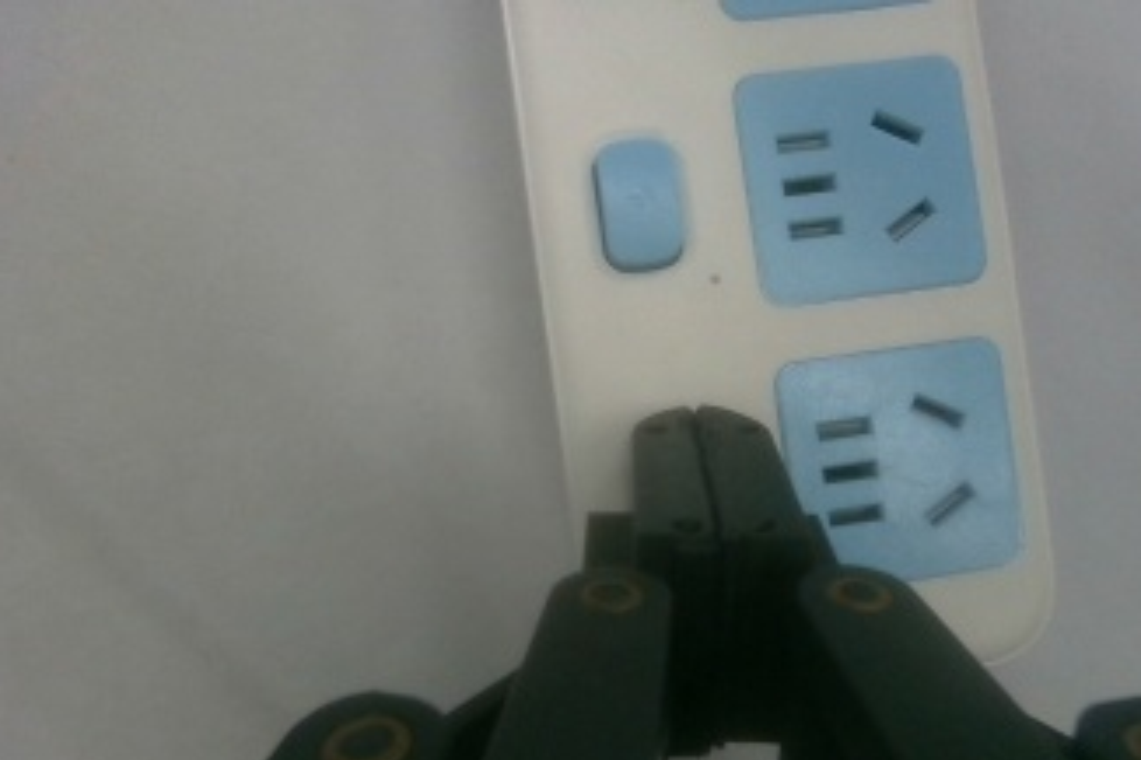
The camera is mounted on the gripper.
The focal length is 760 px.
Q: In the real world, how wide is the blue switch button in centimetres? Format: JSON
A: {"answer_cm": 1.1}
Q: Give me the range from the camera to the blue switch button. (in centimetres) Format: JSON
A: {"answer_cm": 10.7}
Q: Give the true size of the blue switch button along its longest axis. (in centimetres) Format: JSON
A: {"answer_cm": 1.9}
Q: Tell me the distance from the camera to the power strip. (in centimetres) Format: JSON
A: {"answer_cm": 10.8}
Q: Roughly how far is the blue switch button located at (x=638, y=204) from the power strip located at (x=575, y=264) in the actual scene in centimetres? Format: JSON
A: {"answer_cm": 1.2}
